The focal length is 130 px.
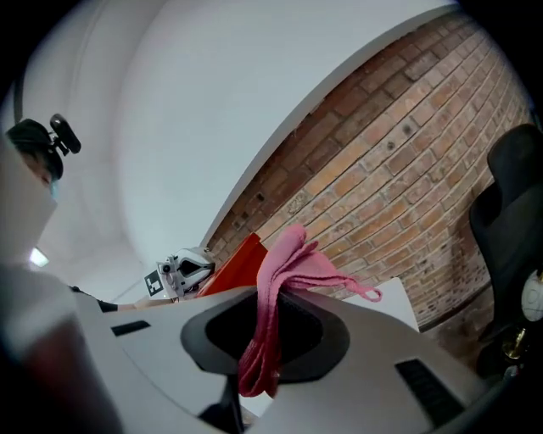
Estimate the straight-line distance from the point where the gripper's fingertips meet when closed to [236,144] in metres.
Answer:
0.35

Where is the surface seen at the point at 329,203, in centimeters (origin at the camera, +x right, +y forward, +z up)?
(20.9, 41.0, 7.2)

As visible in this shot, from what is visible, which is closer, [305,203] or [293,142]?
[293,142]

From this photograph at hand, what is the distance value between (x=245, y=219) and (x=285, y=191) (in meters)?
0.23

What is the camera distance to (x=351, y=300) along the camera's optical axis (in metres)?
0.49

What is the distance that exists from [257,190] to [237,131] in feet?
0.77

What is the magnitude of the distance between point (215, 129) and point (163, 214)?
1.993 ft

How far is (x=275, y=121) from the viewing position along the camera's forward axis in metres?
0.25

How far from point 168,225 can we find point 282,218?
0.67 metres

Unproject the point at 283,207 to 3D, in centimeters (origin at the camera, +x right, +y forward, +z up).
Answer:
(5.9, 48.4, 6.5)

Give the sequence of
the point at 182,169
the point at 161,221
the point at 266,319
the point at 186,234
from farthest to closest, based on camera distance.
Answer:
the point at 161,221 → the point at 186,234 → the point at 182,169 → the point at 266,319

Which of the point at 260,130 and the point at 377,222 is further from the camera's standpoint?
the point at 377,222

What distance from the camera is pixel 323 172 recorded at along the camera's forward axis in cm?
37.9

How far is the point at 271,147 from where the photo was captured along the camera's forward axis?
1.063ft

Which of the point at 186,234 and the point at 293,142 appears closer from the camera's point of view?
the point at 293,142

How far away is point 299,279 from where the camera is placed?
10.5 cm

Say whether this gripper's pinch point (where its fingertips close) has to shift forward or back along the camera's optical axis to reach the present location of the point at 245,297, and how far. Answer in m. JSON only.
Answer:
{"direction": "back", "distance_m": 0.026}

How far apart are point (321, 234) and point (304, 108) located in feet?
1.34

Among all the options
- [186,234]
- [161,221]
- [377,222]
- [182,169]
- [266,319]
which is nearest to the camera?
[266,319]

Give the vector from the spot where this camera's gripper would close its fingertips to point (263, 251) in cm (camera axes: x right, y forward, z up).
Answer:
(-0.4, 18.4, -1.0)

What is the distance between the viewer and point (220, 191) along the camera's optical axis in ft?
1.29

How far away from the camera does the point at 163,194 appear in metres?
0.55

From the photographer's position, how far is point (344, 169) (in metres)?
0.35

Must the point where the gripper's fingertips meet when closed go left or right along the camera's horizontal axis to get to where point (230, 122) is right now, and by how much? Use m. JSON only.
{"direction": "left", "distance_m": 0.097}

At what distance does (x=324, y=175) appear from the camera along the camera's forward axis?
381 millimetres

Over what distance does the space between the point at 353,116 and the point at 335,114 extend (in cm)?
5.4

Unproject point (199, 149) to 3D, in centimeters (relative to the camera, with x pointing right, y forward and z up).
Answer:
(-22.8, 36.2, 24.9)
